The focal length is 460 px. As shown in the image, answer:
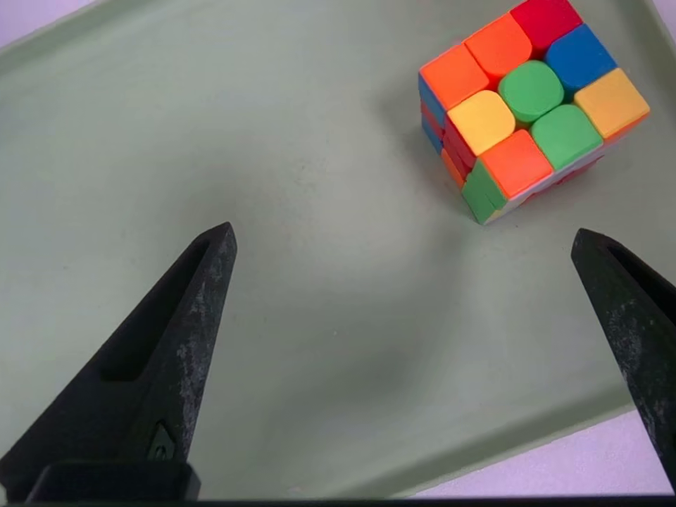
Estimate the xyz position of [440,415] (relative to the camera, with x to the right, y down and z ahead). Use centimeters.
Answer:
(4.5, 7.1, 19.5)

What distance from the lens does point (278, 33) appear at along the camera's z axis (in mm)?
227

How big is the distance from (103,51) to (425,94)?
181 millimetres

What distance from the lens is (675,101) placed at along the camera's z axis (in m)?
0.187

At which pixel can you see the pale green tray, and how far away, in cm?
(203, 141), 22.9 cm

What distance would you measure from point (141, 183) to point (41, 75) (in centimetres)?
8.5

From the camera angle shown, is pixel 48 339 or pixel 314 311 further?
pixel 48 339

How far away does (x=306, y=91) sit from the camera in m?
0.221

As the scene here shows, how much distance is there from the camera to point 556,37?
14.7 cm

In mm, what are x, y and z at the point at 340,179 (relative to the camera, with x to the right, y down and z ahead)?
(2, -35, 214)

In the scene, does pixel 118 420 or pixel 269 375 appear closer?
pixel 118 420

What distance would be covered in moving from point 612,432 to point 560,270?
0.235 ft

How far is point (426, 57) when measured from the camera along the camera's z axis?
0.212 meters

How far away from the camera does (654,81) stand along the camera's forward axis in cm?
19.1

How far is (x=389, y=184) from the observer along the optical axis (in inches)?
8.23

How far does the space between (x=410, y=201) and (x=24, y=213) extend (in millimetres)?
198

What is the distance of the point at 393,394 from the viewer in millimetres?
200

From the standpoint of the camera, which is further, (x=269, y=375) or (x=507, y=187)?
(x=269, y=375)

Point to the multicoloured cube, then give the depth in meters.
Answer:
[529, 113], 0.146 meters
